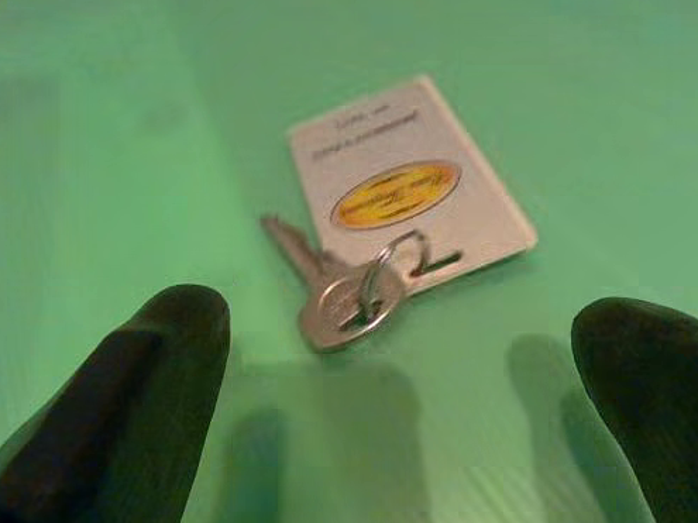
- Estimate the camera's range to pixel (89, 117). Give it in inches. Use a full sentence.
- Pixel (89, 117) has a depth from the camera of 9.7 inches.
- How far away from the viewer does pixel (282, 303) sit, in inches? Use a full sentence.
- The estimated depth of pixel (282, 303) from the camera is 6.4 inches.
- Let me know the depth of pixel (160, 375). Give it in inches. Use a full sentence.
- The depth at pixel (160, 375) is 2.9 inches.
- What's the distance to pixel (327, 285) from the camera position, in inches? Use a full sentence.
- Seen from the camera, pixel (327, 285) lies at a depth of 5.8 inches.
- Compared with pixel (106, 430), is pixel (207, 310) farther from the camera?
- yes
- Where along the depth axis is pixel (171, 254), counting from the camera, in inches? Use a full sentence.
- Pixel (171, 254) is at a depth of 7.4 inches.
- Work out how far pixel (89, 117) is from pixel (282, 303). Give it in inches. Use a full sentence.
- The straight-line distance between pixel (89, 117) and pixel (282, 303) is 5.6 inches.
